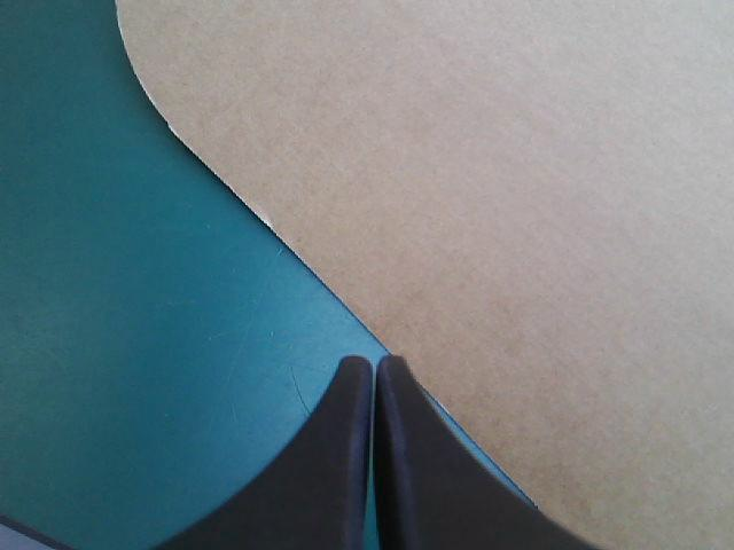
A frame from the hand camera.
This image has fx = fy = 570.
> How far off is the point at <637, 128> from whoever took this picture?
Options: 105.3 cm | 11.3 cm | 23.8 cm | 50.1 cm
23.8 cm
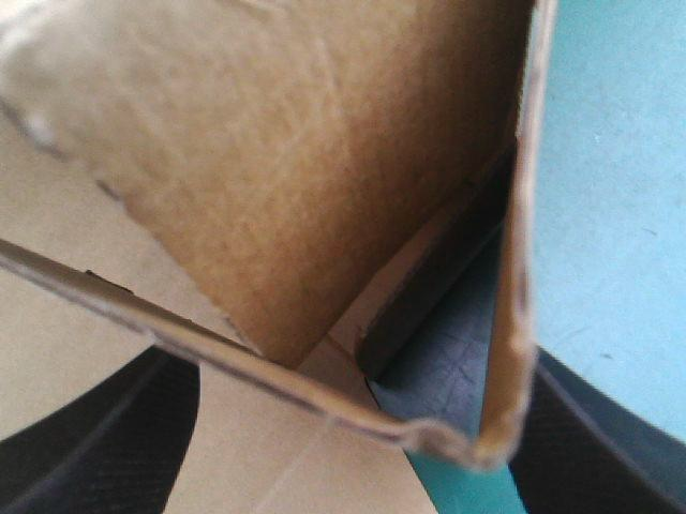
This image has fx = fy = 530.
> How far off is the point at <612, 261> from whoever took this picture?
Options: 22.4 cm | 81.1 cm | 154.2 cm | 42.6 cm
22.4 cm
